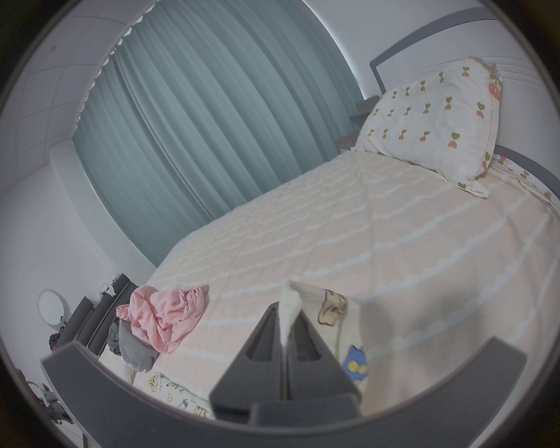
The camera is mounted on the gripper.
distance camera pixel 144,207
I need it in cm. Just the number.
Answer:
146
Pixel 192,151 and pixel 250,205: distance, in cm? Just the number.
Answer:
82
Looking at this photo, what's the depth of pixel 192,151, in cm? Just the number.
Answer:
114
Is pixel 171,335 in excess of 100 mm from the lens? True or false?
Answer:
true
